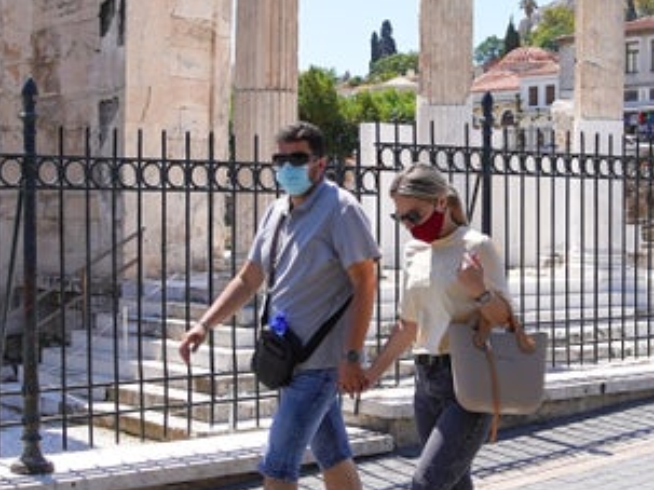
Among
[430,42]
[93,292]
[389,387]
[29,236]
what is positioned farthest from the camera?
[430,42]

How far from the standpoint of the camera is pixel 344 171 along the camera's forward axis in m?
8.26

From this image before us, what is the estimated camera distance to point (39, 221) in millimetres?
14034

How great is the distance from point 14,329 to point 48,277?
0.64 metres

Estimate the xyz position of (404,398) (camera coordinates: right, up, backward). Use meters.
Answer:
(0.48, -0.95, -8.04)

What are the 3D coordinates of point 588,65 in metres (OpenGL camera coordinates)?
(3.68, 2.52, -17.87)

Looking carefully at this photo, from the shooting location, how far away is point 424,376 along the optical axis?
5.05 metres

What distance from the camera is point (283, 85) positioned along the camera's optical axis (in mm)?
14025

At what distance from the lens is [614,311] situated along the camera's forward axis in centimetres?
1218

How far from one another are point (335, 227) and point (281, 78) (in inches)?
355

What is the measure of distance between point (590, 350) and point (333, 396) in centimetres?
589

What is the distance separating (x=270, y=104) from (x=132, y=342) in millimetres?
3480

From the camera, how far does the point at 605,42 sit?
700 inches

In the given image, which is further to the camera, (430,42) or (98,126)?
(430,42)

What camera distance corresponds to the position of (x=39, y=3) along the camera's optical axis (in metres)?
14.0

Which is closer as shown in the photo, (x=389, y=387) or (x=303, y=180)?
(x=303, y=180)

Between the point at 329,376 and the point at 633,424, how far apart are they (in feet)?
13.6

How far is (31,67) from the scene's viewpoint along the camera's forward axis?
46.2 feet

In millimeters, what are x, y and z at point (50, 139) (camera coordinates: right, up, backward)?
(-2983, 1158, -14335)

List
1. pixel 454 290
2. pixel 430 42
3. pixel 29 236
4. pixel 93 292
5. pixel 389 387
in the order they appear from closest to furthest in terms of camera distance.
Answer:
1. pixel 454 290
2. pixel 29 236
3. pixel 389 387
4. pixel 93 292
5. pixel 430 42

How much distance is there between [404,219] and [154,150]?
8.97 meters

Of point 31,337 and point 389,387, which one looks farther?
point 389,387

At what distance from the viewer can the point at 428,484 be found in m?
4.80
